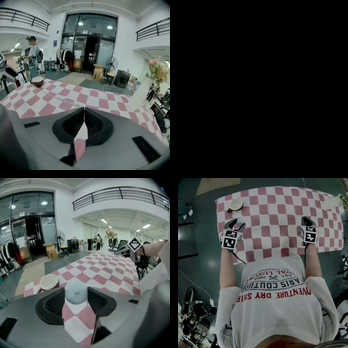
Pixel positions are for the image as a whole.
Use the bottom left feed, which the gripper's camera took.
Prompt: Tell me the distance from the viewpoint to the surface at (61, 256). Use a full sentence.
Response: The surface at (61, 256) appears at a camera distance of 238 centimeters.

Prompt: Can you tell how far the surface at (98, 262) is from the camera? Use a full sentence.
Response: The scene depth at the surface at (98, 262) is 52 centimeters.

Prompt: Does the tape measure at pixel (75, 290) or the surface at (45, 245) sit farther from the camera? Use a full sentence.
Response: Seen from the camera, of the tape measure at pixel (75, 290) and the surface at (45, 245) the further one is the surface at (45, 245).

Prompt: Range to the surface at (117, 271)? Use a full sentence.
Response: The photo places the surface at (117, 271) at a depth of 40 centimeters.

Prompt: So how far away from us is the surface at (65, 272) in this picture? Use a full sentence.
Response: As far as I can tell, the surface at (65, 272) is 36 centimeters from the camera.

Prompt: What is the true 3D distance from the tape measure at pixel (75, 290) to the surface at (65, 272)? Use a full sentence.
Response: The distance from the tape measure at pixel (75, 290) to the surface at (65, 272) is 29 centimeters.

